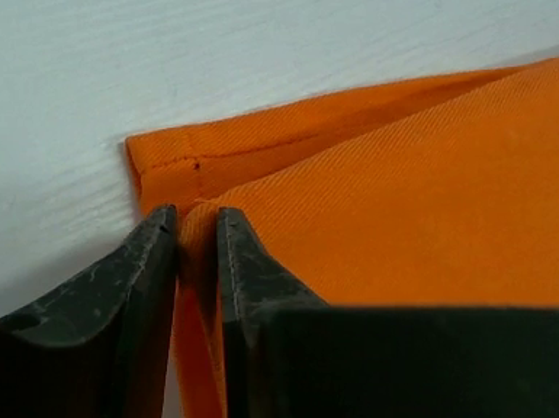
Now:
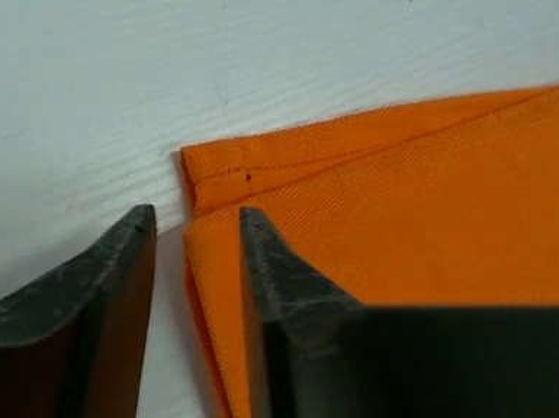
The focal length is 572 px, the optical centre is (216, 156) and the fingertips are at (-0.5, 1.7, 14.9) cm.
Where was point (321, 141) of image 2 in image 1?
[274, 127]
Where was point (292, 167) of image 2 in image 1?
[244, 154]
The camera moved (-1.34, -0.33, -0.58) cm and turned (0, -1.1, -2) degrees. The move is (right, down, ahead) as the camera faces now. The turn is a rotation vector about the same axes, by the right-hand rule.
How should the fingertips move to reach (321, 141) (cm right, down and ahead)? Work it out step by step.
Match in image 1: (274, 127)
Lens distortion: small
With the camera's turn undone = (274, 127) rotated by (0, 1.1, 2) degrees = (286, 129)
Disparity in x = 286 - 321 = -35 px
Pixels from centre = 286 - 216 = 70 px
Depth = (focal length · move right - pixels from centre · move ahead) / disparity = (572 · (-1.34) - 70 · (-0.58)) / (-35) = (-766.48 - (-40.6)) / (-35) = -725.88 / (-35) = 20.7 cm
Right of the camera = (x - centre x) · depth / focal length = (321 - 216) · 20.7 / 572 = 3.8 cm
Down from the camera = (y - centre y) · depth / focal length = (141 - 156) · 20.7 / 572 = -0.5 cm
From the fingertips = (right, down, depth) - fingertips = (3.8, -0.5, 20.7) - (-0.5, 1.7, 14.9) = (4.3, -2.2, 5.8) cm
Would closing now pinch that exact spot? no
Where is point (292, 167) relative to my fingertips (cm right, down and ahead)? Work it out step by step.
Match in image 1: (244, 154)
Lens distortion: small
With the camera's turn undone = (244, 154) rotated by (0, 1.1, 2) degrees = (255, 155)
Disparity in x = 255 - 292 = -37 px
Pixels from centre = 255 - 216 = 39 px
Depth = (focal length · move right - pixels from centre · move ahead) / disparity = (572 · (-1.34) - 39 · (-0.58)) / (-37) = (-766.48 - (-22.62)) / (-37) = -743.86 / (-37) = 20.1 cm
Right of the camera = (x - centre x) · depth / focal length = (292 - 216) · 20.1 / 572 = 2.7 cm
Down from the camera = (y - centre y) · depth / focal length = (167 - 156) · 20.1 / 572 = 0.4 cm
From the fingertips = (right, down, depth) - fingertips = (2.7, 0.4, 20.1) - (-0.5, 1.7, 14.9) = (3.2, -1.3, 5.2) cm
Would closing now pinch that exact spot? no
